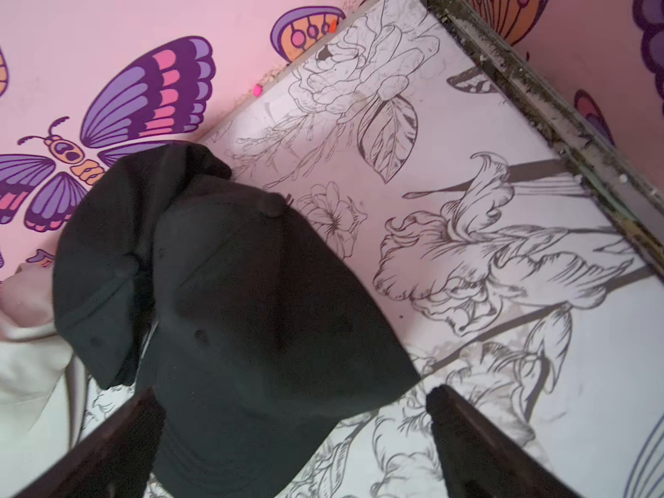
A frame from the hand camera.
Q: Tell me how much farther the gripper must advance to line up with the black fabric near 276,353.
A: About 1.2 inches.
